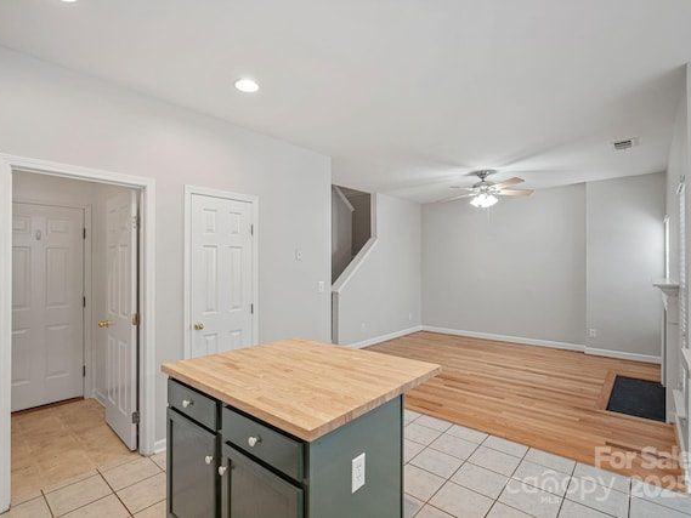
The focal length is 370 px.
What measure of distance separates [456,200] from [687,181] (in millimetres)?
5002

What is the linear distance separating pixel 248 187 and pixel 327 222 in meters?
1.14

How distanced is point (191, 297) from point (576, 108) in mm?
3428

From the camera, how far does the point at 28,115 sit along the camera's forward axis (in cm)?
218

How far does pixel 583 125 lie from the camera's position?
340 centimetres

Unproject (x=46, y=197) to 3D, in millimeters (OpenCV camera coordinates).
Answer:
(-2924, -606, 3527)

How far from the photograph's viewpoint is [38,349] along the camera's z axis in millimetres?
3509

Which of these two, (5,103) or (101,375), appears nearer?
(5,103)

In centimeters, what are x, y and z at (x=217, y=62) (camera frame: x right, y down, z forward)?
(-80, -123, 230)

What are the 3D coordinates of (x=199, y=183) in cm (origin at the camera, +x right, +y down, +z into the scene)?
(-121, -62, 303)

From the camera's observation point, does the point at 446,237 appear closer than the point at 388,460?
No

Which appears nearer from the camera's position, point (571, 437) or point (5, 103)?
point (5, 103)

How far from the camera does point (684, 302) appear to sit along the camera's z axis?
272 centimetres

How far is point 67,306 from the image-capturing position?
3.70m

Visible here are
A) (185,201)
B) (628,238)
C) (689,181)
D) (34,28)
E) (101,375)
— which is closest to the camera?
(34,28)

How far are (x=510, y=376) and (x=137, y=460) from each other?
415 centimetres

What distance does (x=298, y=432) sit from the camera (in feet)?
3.95

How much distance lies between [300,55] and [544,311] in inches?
233

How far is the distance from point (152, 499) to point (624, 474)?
10.1 feet

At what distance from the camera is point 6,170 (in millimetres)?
2092

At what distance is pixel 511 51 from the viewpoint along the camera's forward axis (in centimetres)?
221

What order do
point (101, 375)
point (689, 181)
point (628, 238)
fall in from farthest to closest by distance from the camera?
1. point (628, 238)
2. point (101, 375)
3. point (689, 181)

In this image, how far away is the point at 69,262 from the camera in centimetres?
372
